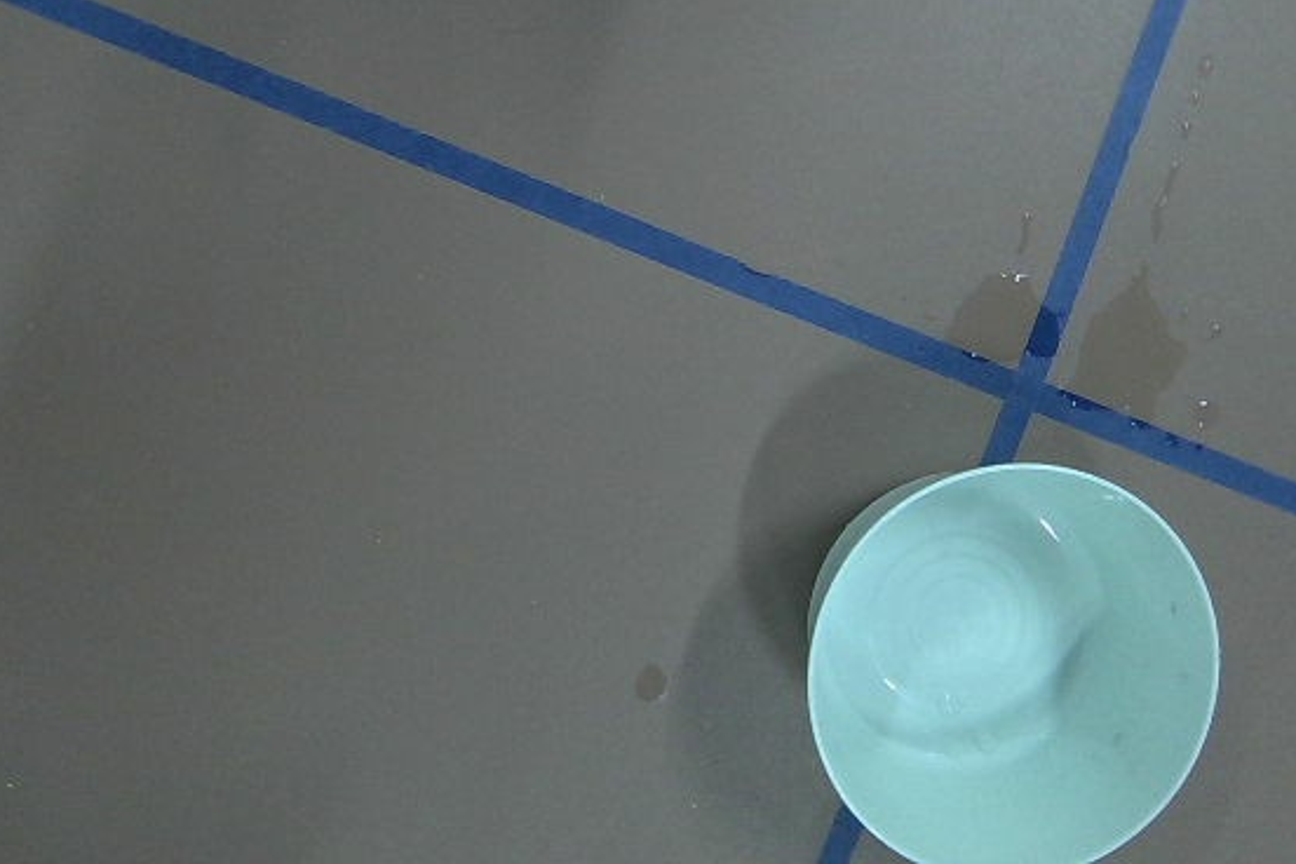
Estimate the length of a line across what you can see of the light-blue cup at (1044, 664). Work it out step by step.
Actual size ≈ 11.5 cm
Endpoints: (811, 664), (1217, 664)
Size in pixels = 1217 - 811 = 406 px
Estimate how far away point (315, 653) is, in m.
0.338
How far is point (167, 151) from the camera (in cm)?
32.8
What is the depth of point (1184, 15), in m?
0.345
